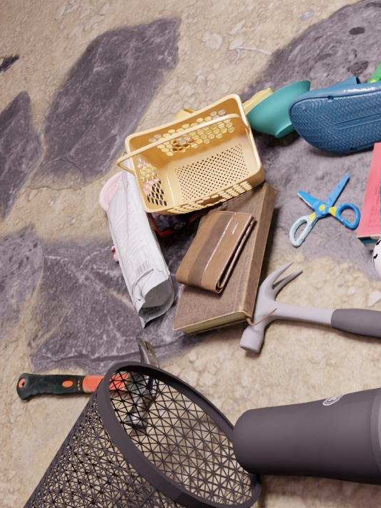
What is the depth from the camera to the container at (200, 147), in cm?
93.4
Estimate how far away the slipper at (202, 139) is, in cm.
107.4
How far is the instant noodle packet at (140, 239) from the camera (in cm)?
105.6
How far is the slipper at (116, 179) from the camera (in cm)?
116.4
